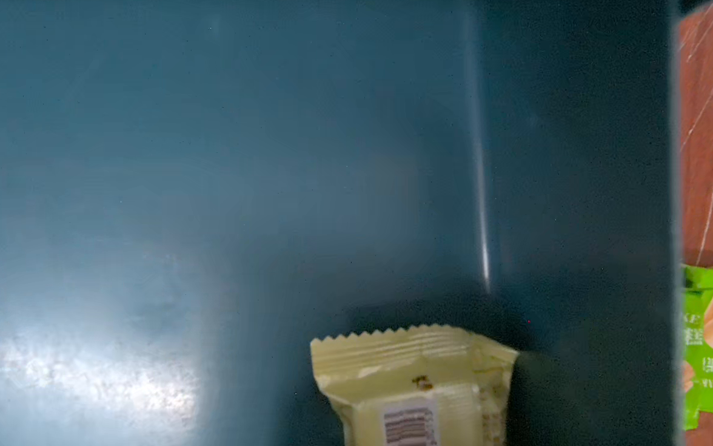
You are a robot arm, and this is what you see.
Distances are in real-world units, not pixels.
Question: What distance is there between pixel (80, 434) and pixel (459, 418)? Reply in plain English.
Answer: The vector from pixel (80, 434) to pixel (459, 418) has a length of 9.9 cm.

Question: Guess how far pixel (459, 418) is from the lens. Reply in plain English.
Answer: Along the camera's viewing axis, pixel (459, 418) is 9.8 cm out.

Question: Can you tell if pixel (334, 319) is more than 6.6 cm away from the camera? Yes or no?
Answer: Yes

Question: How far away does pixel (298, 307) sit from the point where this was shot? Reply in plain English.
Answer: From the look of it, pixel (298, 307) is 11.1 cm from the camera.

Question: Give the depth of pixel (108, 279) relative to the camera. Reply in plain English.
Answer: Relative to the camera, pixel (108, 279) sits at a depth of 10.6 cm.

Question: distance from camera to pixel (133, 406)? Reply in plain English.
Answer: The distance between the camera and pixel (133, 406) comes out to 10.7 cm.

